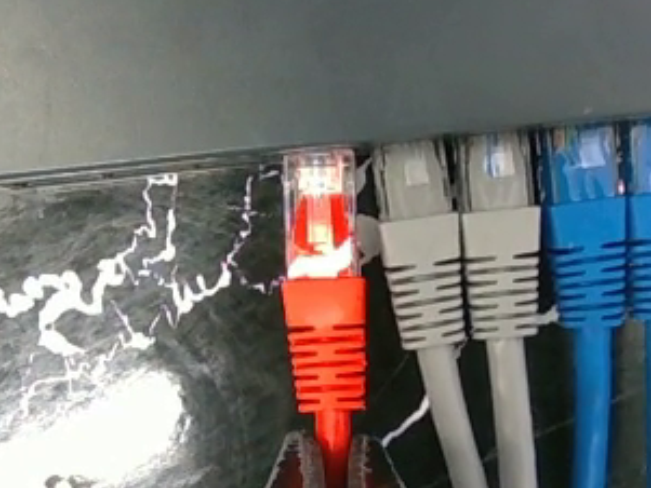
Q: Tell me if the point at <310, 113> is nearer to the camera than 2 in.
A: no
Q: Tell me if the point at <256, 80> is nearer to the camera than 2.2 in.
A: no
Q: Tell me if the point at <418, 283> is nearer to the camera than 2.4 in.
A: no
